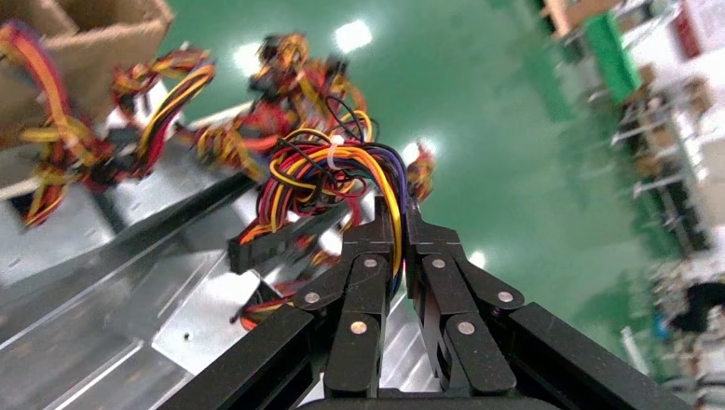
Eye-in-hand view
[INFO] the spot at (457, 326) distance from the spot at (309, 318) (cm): 3.4
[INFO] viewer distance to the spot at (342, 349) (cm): 8.5
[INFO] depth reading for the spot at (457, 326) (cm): 8.9
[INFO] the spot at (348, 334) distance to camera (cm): 8.9
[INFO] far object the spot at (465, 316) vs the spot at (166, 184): spot at (166, 184)
